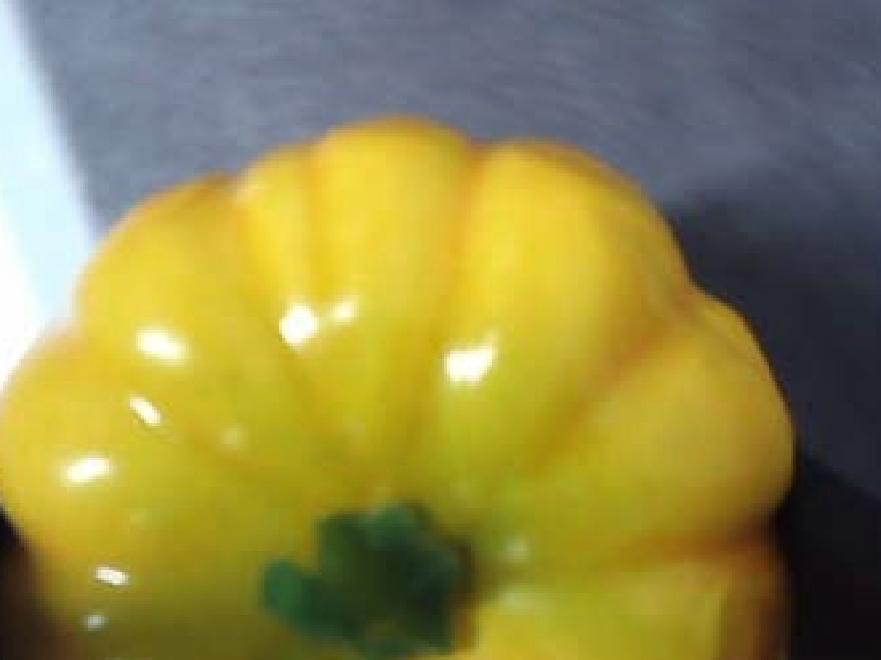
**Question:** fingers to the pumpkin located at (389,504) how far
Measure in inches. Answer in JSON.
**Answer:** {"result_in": 0.8}

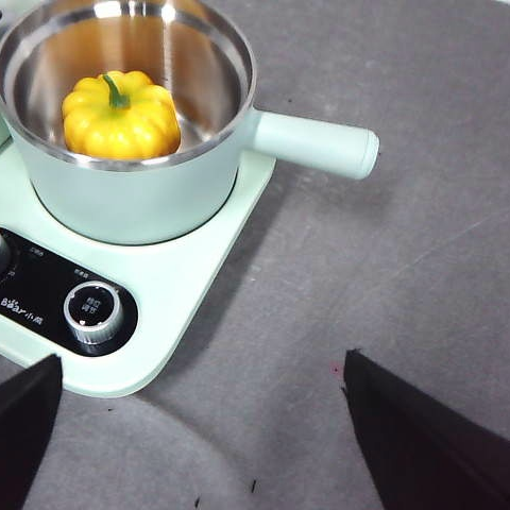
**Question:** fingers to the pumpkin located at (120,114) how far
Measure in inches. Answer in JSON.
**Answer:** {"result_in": 9.2}

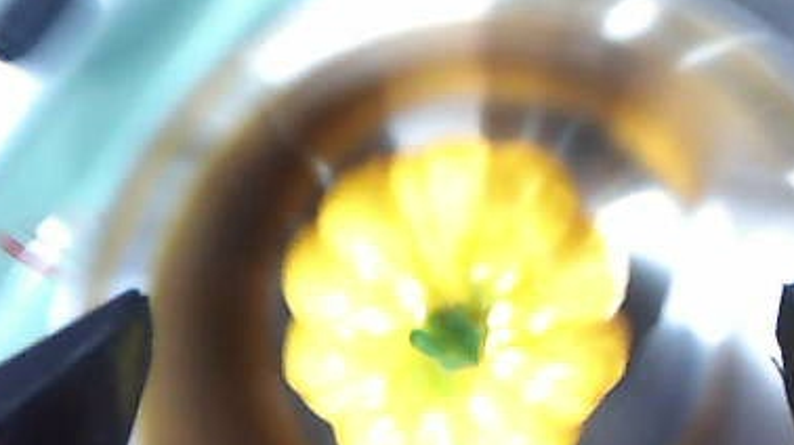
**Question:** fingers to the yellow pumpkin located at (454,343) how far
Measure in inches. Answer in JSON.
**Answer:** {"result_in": 3.1}

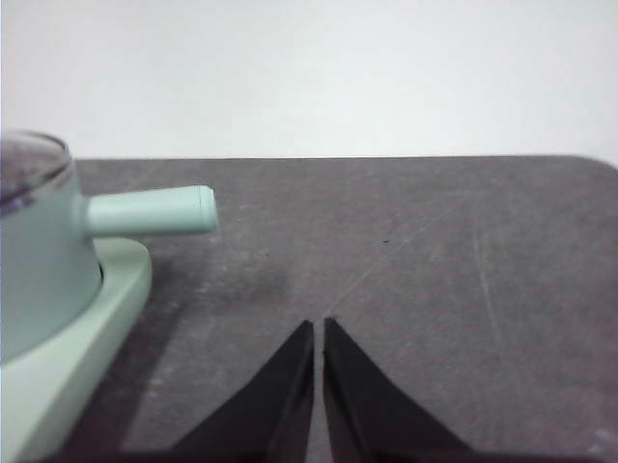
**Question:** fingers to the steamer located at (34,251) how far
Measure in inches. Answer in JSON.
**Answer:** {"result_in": 7.6}

